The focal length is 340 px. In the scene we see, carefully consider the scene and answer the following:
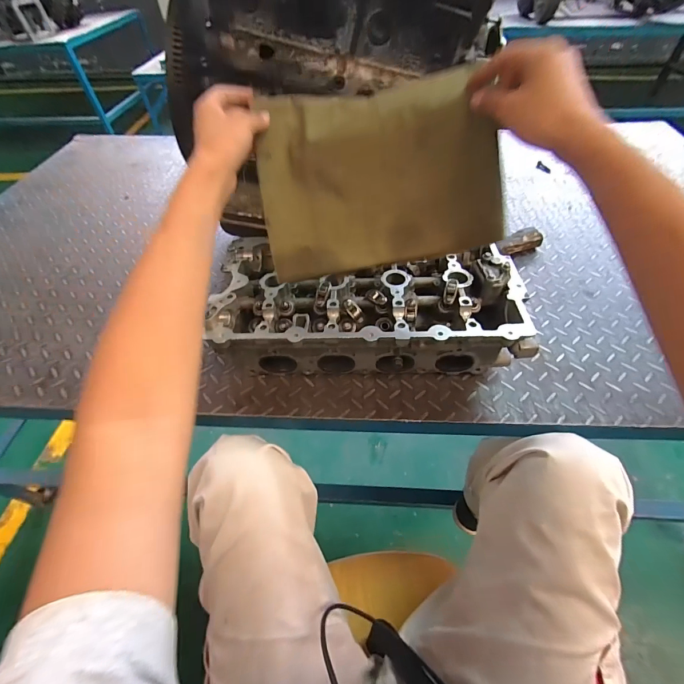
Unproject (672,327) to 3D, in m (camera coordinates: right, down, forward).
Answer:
(0.231, -0.010, 0.238)

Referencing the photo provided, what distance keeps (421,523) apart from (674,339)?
3.151 feet

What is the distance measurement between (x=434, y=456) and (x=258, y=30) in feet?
3.726

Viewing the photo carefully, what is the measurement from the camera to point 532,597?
0.354 metres

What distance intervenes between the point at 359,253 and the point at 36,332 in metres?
0.646

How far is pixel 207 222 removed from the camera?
315mm

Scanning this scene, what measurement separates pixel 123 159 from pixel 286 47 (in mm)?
799

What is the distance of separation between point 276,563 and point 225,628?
7.5 centimetres

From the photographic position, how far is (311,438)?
3.867ft

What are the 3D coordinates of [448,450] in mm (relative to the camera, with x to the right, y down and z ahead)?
(340, 346, 1088)

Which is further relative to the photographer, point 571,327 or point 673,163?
point 673,163

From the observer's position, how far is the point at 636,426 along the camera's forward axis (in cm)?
48.6

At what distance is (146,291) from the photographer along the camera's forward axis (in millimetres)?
254

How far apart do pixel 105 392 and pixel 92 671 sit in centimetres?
13.9

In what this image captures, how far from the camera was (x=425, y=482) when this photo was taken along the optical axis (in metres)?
1.110

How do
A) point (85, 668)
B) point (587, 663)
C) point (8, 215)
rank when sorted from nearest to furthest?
point (85, 668) → point (587, 663) → point (8, 215)

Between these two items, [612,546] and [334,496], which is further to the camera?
[334,496]

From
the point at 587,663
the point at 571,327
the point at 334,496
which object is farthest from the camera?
the point at 334,496

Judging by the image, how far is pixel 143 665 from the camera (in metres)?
0.147

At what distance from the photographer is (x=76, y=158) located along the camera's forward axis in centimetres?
110.9

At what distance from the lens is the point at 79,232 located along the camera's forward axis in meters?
0.857

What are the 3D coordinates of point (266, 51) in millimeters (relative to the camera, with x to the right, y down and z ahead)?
(-131, -507, 594)
